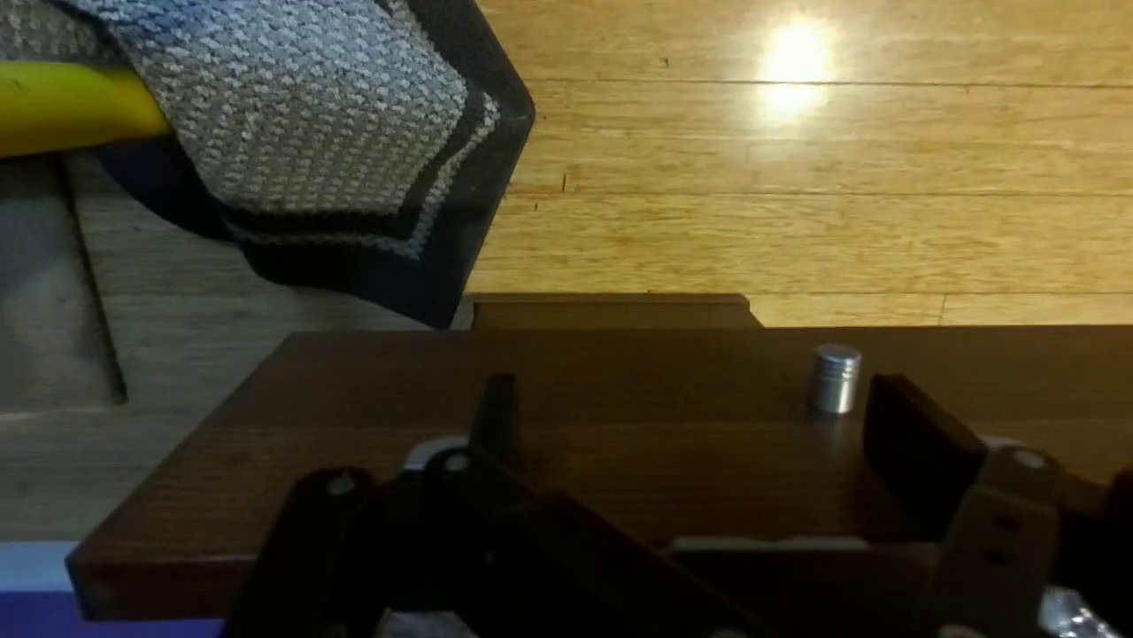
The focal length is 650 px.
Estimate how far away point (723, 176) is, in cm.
82.7
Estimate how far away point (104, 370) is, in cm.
91.7
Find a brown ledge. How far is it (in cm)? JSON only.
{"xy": [611, 314], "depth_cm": 81.6}
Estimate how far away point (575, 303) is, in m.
0.852
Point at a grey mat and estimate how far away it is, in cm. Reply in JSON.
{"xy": [310, 106], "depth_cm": 67.8}
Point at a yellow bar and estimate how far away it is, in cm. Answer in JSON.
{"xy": [75, 109], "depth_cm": 51.7}
